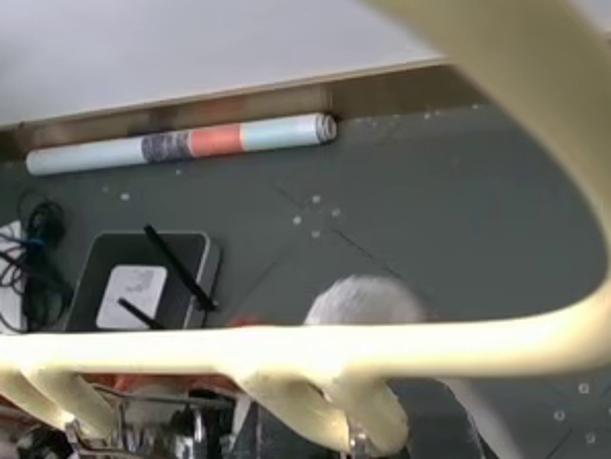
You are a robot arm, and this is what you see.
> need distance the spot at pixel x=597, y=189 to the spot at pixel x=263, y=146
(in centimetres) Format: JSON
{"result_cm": 125.5}
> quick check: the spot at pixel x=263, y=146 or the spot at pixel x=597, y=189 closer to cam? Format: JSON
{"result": "spot at pixel x=597, y=189"}
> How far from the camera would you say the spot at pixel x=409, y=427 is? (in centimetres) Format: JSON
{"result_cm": 7.4}
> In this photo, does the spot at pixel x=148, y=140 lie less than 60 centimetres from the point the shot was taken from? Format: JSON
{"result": false}
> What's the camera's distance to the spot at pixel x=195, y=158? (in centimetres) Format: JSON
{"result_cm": 137.3}
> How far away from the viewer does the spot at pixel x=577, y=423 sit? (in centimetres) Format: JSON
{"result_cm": 90.3}
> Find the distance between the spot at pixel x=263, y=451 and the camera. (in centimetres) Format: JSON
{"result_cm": 7.1}
